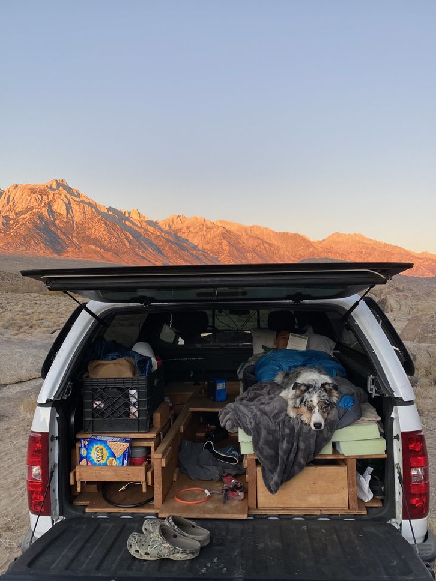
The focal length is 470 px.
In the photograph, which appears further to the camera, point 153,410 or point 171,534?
point 153,410

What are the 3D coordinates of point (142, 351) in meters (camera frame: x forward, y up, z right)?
(3.70, -0.49, -0.60)

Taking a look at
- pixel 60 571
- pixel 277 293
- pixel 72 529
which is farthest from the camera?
pixel 277 293

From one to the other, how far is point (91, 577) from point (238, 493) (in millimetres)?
1160

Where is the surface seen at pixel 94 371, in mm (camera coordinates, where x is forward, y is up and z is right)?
(3181, -558, -843)

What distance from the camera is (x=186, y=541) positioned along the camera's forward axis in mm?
2368

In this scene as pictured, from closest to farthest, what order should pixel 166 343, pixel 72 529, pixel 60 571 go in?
pixel 60 571 < pixel 72 529 < pixel 166 343

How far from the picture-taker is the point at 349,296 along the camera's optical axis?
3136 millimetres

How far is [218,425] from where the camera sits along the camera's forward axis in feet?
15.2

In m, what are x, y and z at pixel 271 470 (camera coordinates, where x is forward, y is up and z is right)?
(2.80, -1.09, 0.32)

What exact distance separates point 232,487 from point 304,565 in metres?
0.96

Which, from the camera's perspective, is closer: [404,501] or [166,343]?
[404,501]

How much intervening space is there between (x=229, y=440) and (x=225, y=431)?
0.39 feet

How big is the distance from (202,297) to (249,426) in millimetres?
881

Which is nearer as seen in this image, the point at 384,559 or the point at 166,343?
the point at 384,559

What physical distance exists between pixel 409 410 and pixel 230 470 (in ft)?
5.08

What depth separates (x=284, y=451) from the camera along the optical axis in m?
2.80

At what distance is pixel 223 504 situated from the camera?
9.59 ft

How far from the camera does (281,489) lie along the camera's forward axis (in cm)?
283

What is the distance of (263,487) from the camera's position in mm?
2832

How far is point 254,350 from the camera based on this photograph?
4.74 meters

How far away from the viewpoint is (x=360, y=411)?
298cm

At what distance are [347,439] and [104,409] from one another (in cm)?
158
